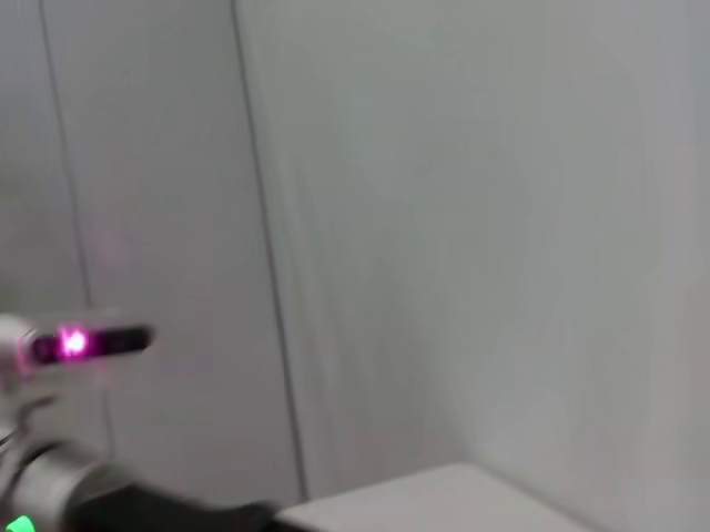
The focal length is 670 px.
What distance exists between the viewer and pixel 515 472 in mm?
731

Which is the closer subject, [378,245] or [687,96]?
[687,96]

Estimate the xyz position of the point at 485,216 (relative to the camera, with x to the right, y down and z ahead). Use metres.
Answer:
(0.132, -0.055, 0.720)

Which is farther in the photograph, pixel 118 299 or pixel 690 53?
pixel 118 299

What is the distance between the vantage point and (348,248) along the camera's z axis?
0.99m

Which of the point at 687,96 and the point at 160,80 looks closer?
the point at 687,96

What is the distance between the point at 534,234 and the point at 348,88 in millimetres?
397

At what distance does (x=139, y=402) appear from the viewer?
1.12m

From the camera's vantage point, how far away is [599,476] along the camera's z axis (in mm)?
609

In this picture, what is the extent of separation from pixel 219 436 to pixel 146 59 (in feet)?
2.17

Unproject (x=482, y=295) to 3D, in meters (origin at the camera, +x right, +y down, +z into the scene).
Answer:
(0.132, 0.031, 0.743)

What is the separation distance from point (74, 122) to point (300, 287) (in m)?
0.46

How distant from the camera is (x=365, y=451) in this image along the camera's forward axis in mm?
1031

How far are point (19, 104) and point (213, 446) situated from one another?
2.123ft

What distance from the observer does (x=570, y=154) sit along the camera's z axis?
59.1cm

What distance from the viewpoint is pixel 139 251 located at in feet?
3.74

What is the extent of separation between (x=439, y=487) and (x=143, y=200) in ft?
2.33

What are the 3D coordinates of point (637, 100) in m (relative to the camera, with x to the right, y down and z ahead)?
(0.212, -0.130, 0.524)

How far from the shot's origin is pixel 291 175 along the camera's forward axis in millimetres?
1125

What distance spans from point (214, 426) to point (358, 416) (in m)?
0.29

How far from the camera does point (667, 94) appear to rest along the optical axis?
0.50 meters
